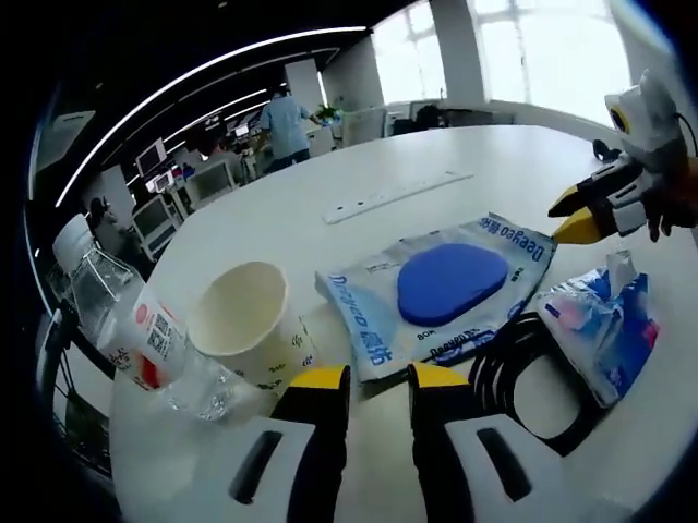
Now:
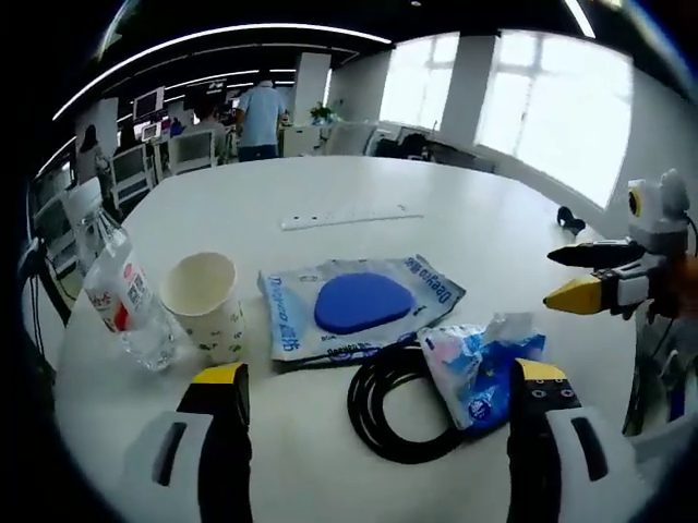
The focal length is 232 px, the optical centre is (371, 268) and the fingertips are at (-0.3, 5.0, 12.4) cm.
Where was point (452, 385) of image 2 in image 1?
[588, 355]
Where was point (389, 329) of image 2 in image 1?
[492, 305]
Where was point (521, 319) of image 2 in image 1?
[625, 259]
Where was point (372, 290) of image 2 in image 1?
[457, 263]
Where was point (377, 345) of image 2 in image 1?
[487, 328]
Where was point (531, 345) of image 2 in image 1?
[639, 288]
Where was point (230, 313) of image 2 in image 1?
[291, 335]
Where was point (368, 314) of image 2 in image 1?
[463, 292]
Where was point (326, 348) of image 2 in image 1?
[427, 348]
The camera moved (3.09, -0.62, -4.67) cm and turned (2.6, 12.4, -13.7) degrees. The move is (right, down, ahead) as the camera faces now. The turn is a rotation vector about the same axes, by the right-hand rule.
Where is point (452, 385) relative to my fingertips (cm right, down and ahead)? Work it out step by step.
In image 1: (588, 355)
Lens distortion: too large to triangulate
Depth by eye ≈ 14.9 cm
Right of the camera ≈ 6.0 cm
Down from the camera ≈ 8.7 cm
From the fingertips = (right, down, depth) − fingertips = (6.0, 8.7, 14.9) − (-0.3, 5.0, 12.4) = (6.3, 3.7, 2.5) cm
Between the fingers? no
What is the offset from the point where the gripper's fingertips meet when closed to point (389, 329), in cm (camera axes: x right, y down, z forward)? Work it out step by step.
In image 1: (492, 305)
Lens distortion: too large to triangulate
Depth by eye ≈ 22.7 cm
Right of the camera ≈ 1.9 cm
Down from the camera ≈ 6.1 cm
From the fingertips = (right, down, depth) − fingertips = (1.9, 6.1, 22.7) − (-0.3, 5.0, 12.4) = (2.2, 1.1, 10.3) cm
Between the fingers? no
